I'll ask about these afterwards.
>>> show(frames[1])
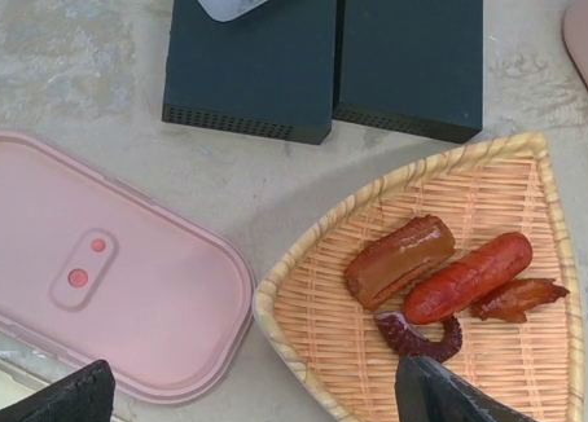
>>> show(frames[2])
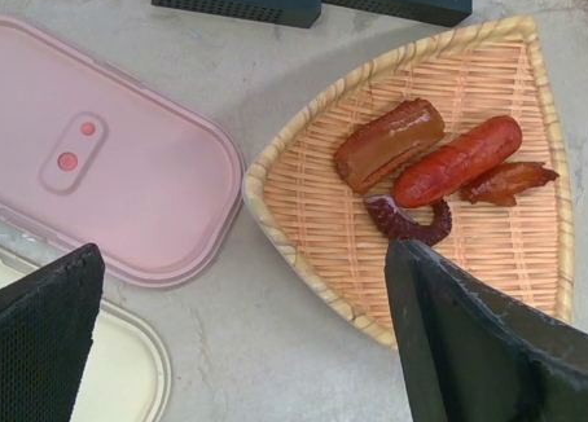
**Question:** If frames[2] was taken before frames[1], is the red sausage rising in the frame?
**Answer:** no

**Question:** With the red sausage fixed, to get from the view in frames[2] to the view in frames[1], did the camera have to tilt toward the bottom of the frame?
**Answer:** no

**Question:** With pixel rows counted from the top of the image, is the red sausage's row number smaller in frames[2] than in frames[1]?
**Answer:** yes

